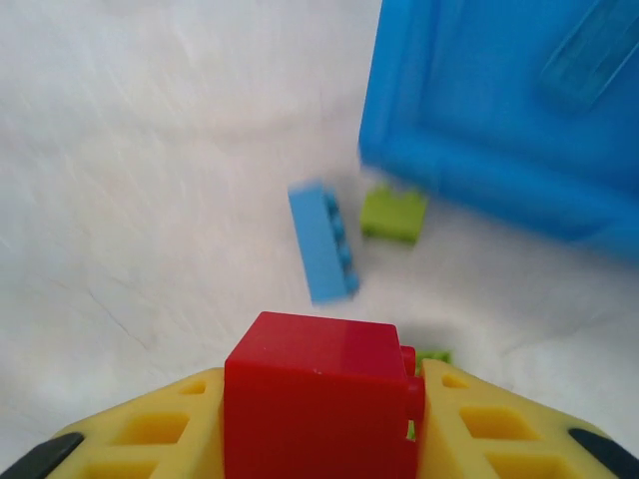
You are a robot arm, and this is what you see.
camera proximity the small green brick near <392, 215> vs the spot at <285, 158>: the small green brick near <392, 215>
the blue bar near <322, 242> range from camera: 20.4 cm
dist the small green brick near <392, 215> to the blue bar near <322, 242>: 3.9 cm
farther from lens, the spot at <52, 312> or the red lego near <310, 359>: the spot at <52, 312>
